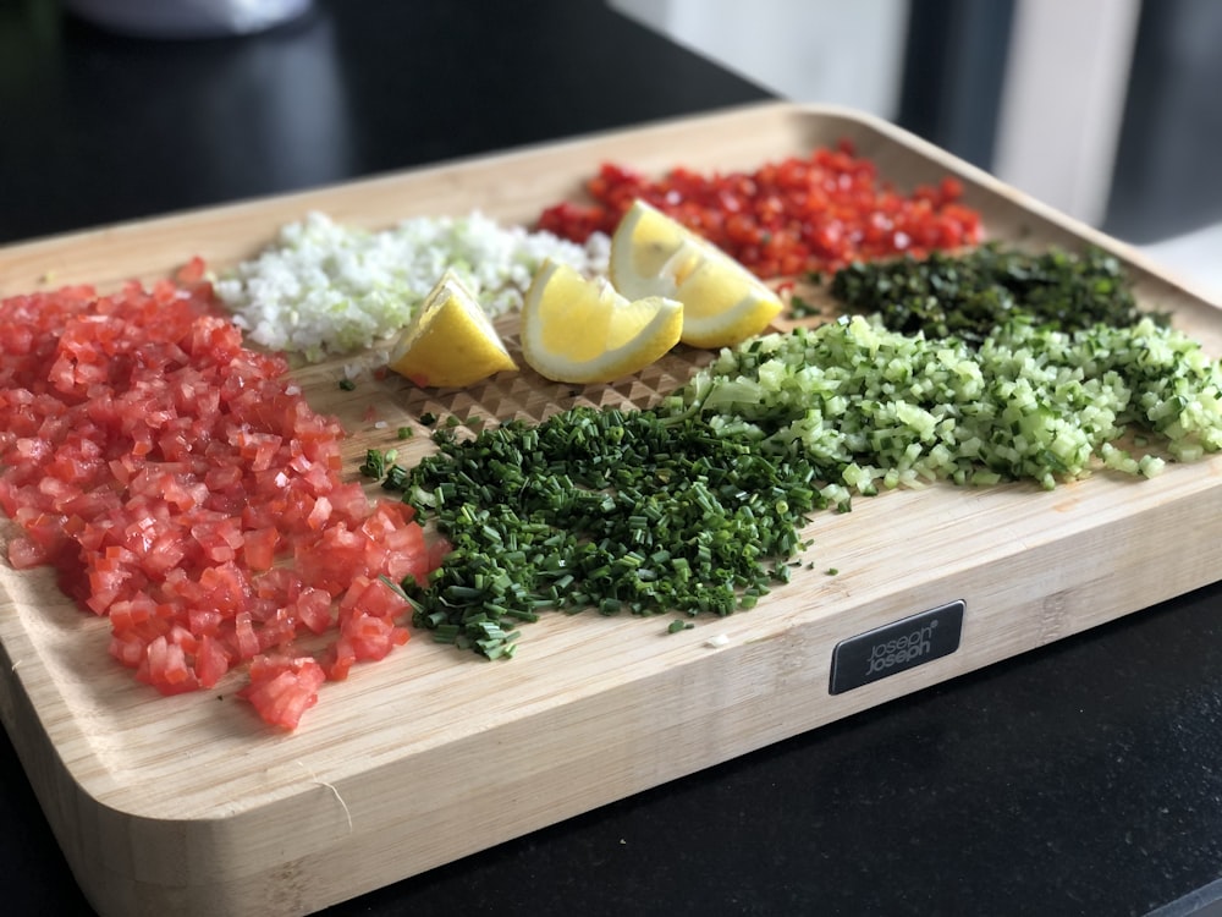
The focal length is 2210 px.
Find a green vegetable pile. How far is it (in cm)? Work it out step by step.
Pixel: (600, 521)
Opposite edges: (420, 517), (820, 503)
Size in pixels = sqrt((820 - 420)**2 + (517 - 503)**2) = 400 px
Actual size ~ 12.7 cm
Depth = focal length * actual size / size in pixels = 2210 * 12.7 / 400 = 70.2 cm
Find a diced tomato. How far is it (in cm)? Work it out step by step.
Pixel: (284, 688)
Opposite edges: (252, 703), (323, 670)
Size in pixels = sqrt((323 - 252)**2 + (703 - 670)**2) = 78 px
Actual size ~ 2.3 cm
Depth = focal length * actual size / size in pixels = 2210 * 2.3 / 78 = 65.2 cm
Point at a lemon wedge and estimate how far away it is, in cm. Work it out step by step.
Pixel: (689, 278)
Opposite edges: (616, 229), (764, 328)
Size in pixels = sqrt((764 - 616)**2 + (328 - 229)**2) = 178 px
Actual size ~ 6.7 cm
Depth = focal length * actual size / size in pixels = 2210 * 6.7 / 178 = 83.2 cm
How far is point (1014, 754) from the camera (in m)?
0.685
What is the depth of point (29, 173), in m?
1.027
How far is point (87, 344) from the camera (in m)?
0.782
